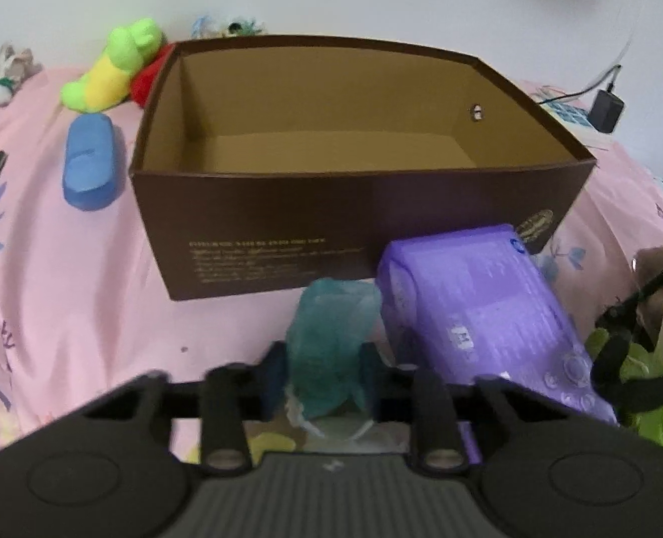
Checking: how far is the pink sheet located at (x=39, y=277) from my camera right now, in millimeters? 248 mm
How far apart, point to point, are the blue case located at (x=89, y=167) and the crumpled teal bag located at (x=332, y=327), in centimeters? 29.7 cm
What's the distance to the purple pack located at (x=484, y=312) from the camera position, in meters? 0.194 m
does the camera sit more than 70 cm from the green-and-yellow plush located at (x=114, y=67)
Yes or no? no
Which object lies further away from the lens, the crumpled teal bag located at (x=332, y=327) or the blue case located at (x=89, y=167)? the blue case
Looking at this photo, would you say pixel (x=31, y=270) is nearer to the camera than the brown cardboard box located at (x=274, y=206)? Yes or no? no
